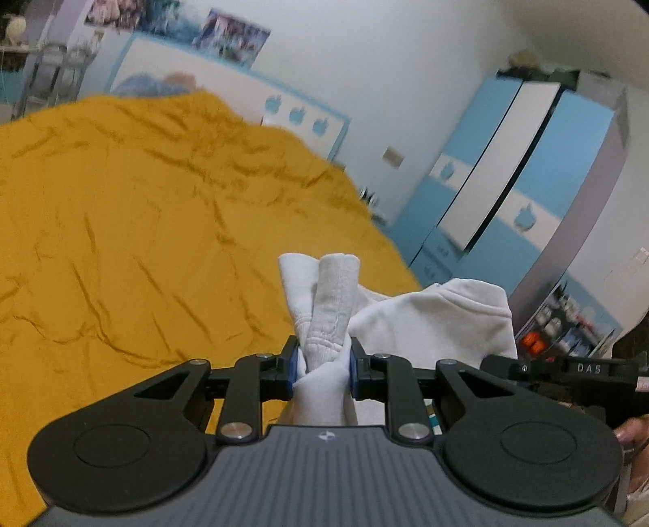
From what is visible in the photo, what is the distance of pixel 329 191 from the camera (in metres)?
1.385

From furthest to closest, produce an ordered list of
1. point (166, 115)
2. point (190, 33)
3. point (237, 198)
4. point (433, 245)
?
1. point (433, 245)
2. point (190, 33)
3. point (166, 115)
4. point (237, 198)

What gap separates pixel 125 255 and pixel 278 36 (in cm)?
174.0

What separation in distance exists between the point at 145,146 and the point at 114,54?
43.62 inches

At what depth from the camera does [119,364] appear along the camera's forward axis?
0.794 ft

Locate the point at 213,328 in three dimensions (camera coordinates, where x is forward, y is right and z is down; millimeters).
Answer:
(367, -143, 75)

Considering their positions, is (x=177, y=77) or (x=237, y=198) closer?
(x=237, y=198)

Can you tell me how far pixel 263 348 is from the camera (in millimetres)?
385

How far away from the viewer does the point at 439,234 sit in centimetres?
199.0

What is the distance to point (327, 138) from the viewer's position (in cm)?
182.9

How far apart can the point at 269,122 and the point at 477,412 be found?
6.210 ft

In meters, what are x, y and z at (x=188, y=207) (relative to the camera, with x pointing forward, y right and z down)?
(0.616, -0.303, -0.139)

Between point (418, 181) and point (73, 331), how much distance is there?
2416mm

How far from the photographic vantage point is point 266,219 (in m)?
0.775

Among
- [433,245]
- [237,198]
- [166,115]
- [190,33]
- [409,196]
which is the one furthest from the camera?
[409,196]

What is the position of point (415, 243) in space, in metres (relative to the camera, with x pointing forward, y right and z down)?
(2.189, 0.686, -0.196)

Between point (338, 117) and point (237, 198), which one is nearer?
point (237, 198)

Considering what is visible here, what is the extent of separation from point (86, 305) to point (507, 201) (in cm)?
192.4

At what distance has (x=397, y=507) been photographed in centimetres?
3.9

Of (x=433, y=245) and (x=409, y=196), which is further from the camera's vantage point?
(x=409, y=196)

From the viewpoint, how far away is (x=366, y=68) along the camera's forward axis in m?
1.665

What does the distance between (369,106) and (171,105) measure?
1.311m

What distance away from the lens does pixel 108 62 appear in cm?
110.7
